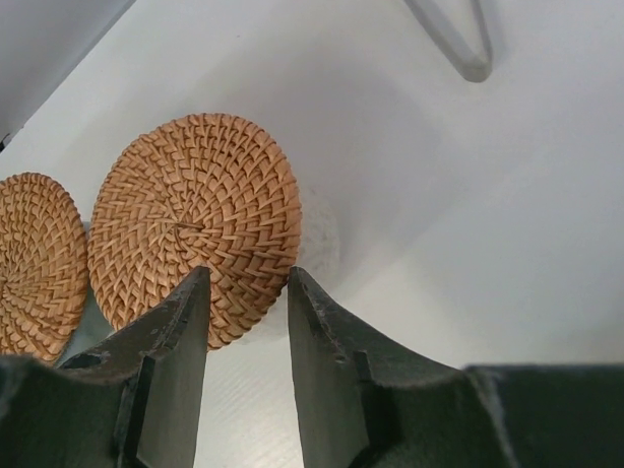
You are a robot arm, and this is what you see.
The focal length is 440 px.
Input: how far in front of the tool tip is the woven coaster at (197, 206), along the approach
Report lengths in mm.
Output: 31 millimetres.
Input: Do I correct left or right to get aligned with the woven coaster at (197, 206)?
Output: Left.
